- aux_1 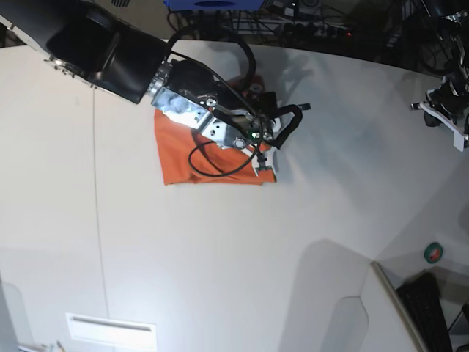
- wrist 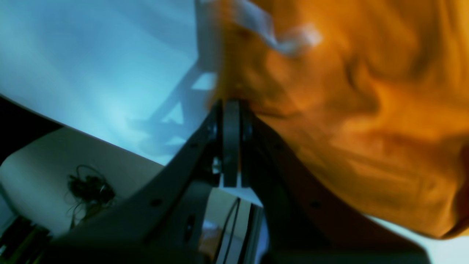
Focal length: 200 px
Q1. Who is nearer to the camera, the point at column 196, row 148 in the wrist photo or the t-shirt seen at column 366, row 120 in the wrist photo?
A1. The point at column 196, row 148 in the wrist photo

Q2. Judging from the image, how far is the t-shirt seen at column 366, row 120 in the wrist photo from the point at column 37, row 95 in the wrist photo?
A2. 0.266 metres

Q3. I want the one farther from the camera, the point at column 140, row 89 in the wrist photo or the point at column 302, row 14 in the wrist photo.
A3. The point at column 140, row 89 in the wrist photo

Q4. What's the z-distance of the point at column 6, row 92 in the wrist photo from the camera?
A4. 0.188 metres

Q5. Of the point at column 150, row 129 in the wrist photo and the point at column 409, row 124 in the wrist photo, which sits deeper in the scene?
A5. The point at column 150, row 129 in the wrist photo

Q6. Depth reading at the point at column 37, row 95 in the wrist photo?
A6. 0.180 metres

